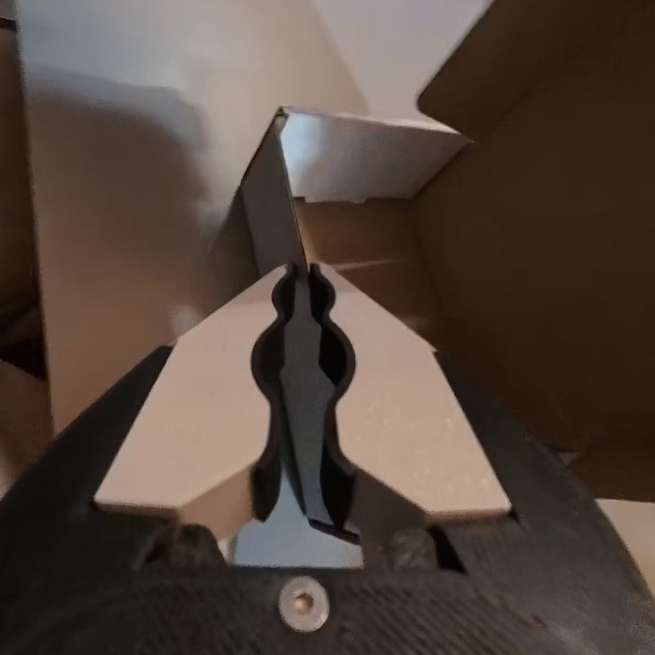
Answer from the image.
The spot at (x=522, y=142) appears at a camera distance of 0.180 meters.
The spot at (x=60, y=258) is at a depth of 0.156 meters.
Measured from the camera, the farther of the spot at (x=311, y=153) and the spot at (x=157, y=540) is the spot at (x=311, y=153).
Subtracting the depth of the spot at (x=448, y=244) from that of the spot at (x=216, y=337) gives -0.128 meters.
